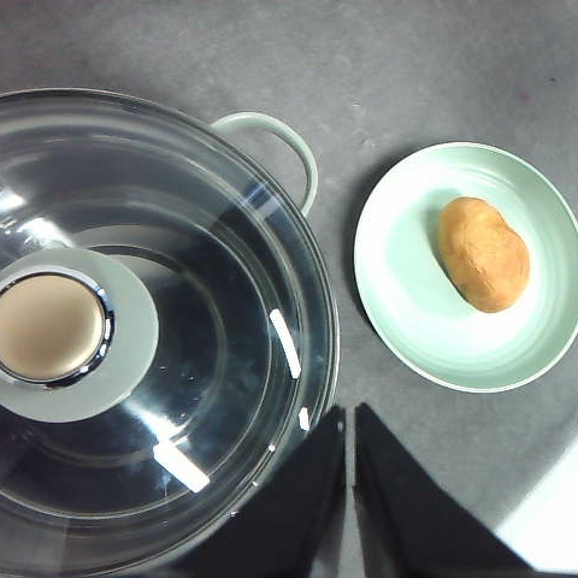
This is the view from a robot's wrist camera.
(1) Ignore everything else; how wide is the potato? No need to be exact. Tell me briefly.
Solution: About 59 millimetres across.
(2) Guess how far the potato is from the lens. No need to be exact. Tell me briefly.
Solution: Maybe 416 millimetres.
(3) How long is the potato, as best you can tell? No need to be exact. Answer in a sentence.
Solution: I'd say 91 millimetres.
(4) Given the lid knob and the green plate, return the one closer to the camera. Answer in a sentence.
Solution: The closer one is the lid knob.
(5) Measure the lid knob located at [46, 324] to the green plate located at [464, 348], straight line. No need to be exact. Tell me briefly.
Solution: Around 323 millimetres, point to point.
